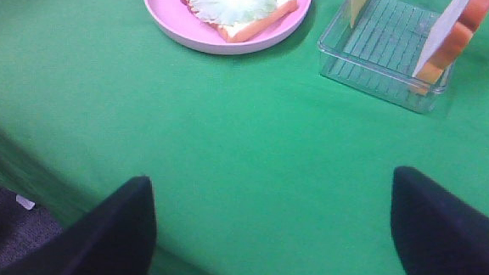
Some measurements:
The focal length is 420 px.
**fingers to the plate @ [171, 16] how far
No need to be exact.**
43 centimetres

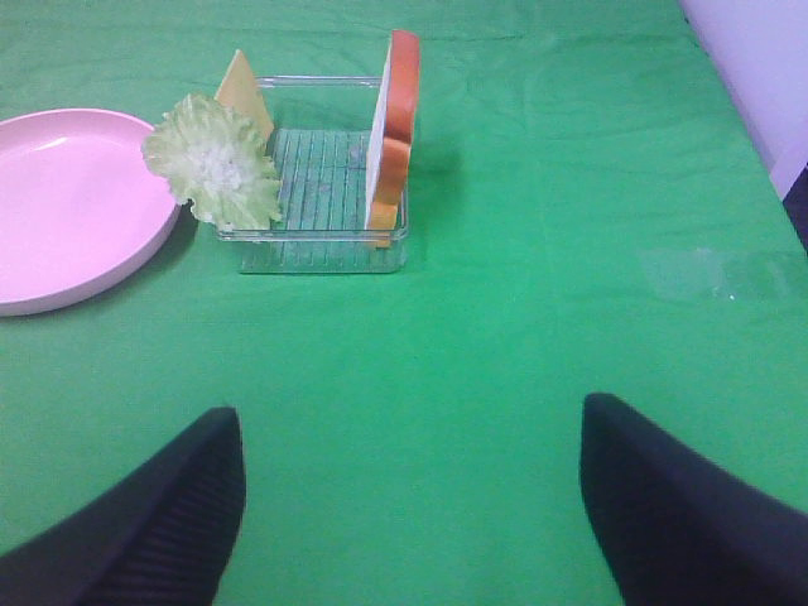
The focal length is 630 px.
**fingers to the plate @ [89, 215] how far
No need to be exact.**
44 centimetres

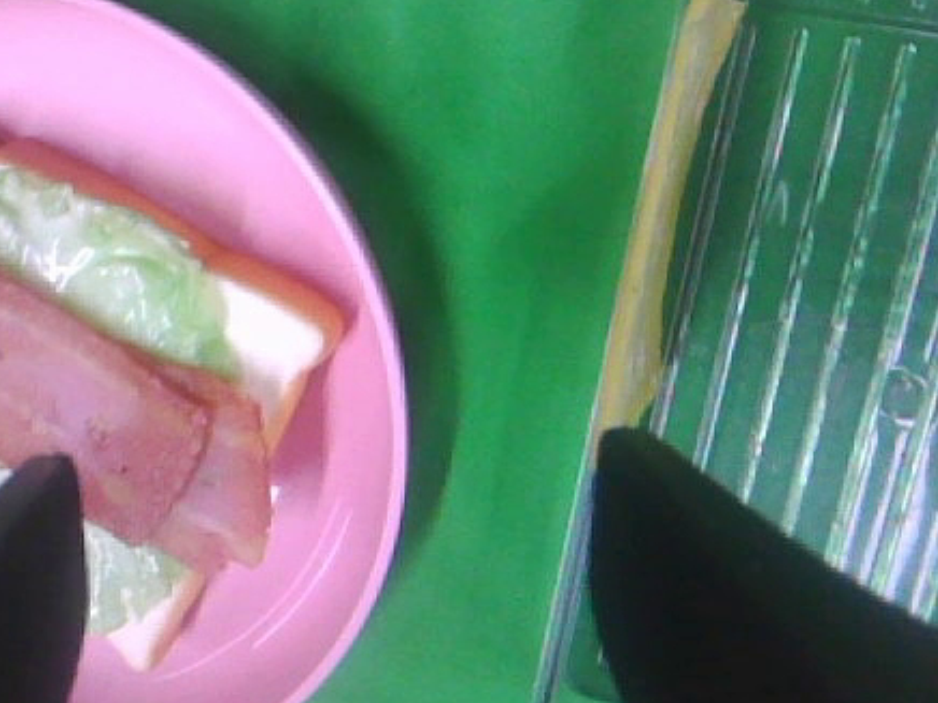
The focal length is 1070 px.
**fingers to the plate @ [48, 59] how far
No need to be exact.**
19 centimetres

